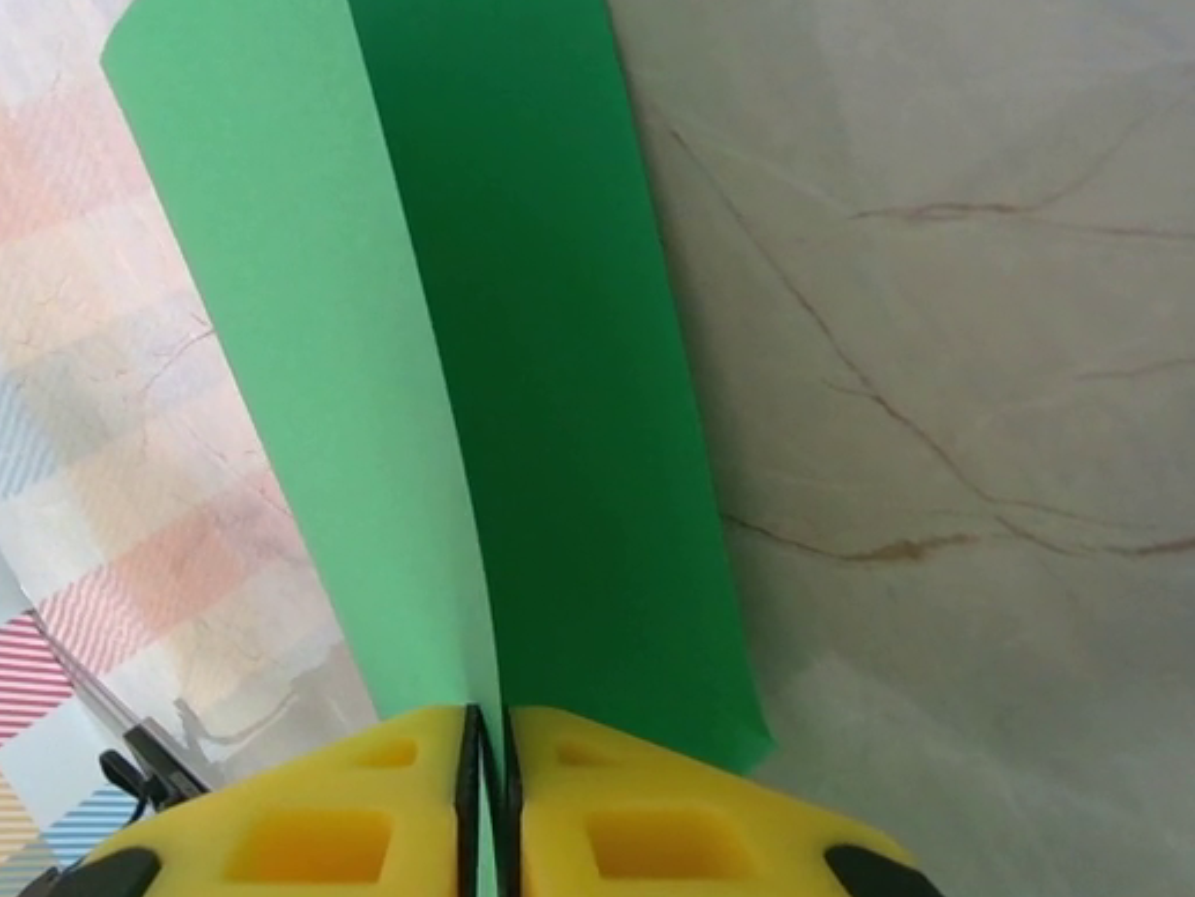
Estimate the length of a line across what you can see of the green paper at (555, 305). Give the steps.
True size ≈ 2.3 cm
Edge pixels: (438, 332), (666, 281)
Apparent size = √((666 - 438)² + (332 - 281)²) = 234 px
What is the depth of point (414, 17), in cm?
7.9
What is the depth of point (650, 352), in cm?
8.6
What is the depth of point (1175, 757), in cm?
7.1
